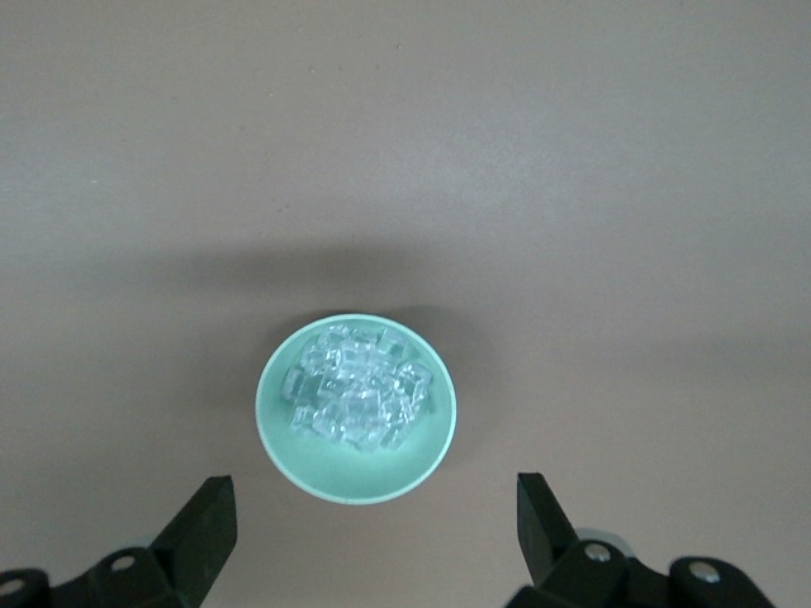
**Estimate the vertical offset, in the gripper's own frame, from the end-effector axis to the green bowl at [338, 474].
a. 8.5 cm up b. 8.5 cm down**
b

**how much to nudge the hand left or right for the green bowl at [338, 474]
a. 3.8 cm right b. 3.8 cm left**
b

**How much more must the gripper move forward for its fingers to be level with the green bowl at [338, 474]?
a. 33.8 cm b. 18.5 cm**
b

